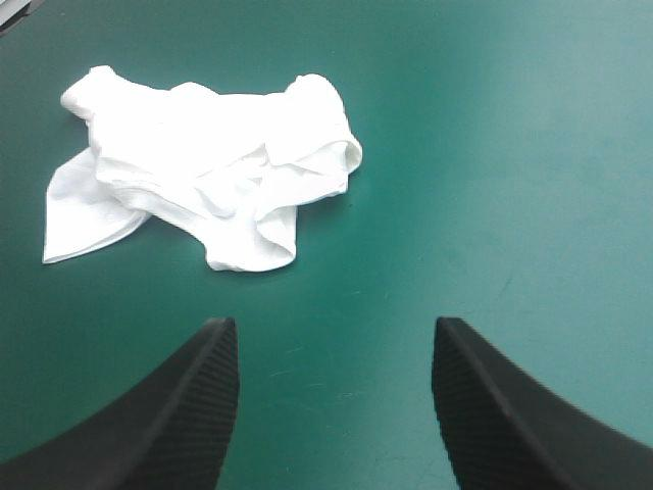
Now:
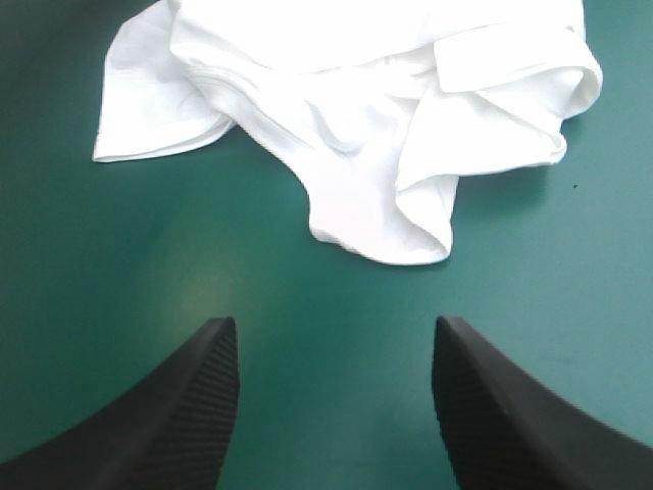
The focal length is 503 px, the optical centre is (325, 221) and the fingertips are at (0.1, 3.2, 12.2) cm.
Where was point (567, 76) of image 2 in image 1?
[338, 145]
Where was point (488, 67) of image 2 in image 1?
[294, 149]
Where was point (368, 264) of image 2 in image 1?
[250, 276]
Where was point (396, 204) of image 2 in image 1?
[259, 231]
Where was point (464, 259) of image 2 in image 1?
[305, 258]
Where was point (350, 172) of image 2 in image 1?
[230, 227]
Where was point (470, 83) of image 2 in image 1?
[287, 158]
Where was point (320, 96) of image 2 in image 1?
[204, 186]
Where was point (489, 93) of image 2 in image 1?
[300, 162]
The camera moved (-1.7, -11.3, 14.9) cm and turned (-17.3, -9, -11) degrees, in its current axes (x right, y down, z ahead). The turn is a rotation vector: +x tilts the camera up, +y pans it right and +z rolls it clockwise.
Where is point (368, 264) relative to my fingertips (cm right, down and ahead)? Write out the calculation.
Same point in image 1: (250, 276)
Lens distortion: small
Corrected for the turn = (250, 276) rotated by (17.3, 9, 11) degrees = (335, 116)
Parallax in y = 116 - 264 = -148 px
Pixels from centre = 116 - 221 = -105 px
Depth = (focal length * move down - pixels from centre * move ahead) / parallax = (503 * (-11.3) - (-105) * 14.9) / (-148) = (-5683.9 - (-1564.5)) / (-148) = -4119.4 / (-148) = 27.8 cm
Right of the camera = (x - centre x) * depth / focal length = (368 - 325) * 27.8 / 503 = 2.4 cm
Down from the camera = (y - centre y) * depth / focal length = (264 - 221) * 27.8 / 503 = 2.4 cm
Offset = (right, down, depth) - fingertips = (2.4, 2.4, 27.8) - (0.1, 3.2, 12.2) = (2.3, -0.8, 15.6) cm
Between the fingers? no
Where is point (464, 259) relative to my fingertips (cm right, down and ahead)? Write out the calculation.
Same point in image 1: (305, 258)
Lens distortion: small
Corrected for the turn = (305, 258) rotated by (17.3, 9, 11) degrees = (393, 108)
Parallax in y = 108 - 259 = -151 px
Pixels from centre = 108 - 221 = -113 px
Depth = (focal length * move down - pixels from centre * move ahead) / parallax = (503 * (-11.3) - (-113) * 14.9) / (-151) = (-5683.9 - (-1683.7)) / (-151) = -4000.2 / (-151) = 26.5 cm
Right of the camera = (x - centre x) * depth / focal length = (464 - 325) * 26.5 / 503 = 7.3 cm
Down from the camera = (y - centre y) * depth / focal length = (259 - 221) * 26.5 / 503 = 2.0 cm
Offset = (right, down, depth) - fingertips = (7.3, 2.0, 26.5) - (0.1, 3.2, 12.2) = (7.2, -1.2, 14.3) cm
Between the fingers? no
